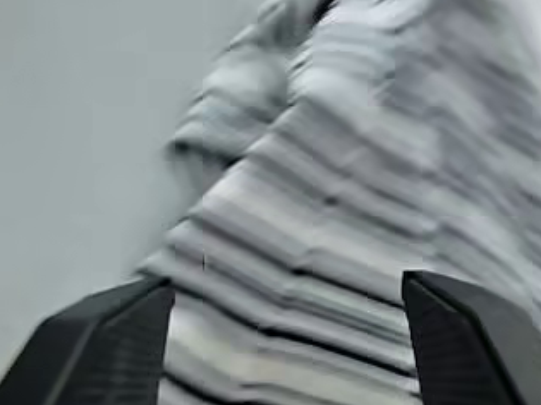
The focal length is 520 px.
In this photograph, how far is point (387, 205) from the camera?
0.147 metres

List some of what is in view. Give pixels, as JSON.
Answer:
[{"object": "striped cloth", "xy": [450, 206]}]

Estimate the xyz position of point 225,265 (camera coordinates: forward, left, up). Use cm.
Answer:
(12.0, 1.0, -1.5)

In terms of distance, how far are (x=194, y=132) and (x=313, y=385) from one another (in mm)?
67

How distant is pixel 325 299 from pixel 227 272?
0.026 m

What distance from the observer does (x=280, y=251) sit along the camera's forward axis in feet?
0.413

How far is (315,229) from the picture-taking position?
5.18 inches

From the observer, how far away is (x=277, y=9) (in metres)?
0.143

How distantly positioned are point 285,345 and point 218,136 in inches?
2.06

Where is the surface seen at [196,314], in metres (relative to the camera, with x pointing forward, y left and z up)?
(0.117, 0.016, -0.025)

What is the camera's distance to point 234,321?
4.71 inches

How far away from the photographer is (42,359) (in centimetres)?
6.7

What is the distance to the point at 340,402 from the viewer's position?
0.420ft

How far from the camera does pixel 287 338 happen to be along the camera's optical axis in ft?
0.406
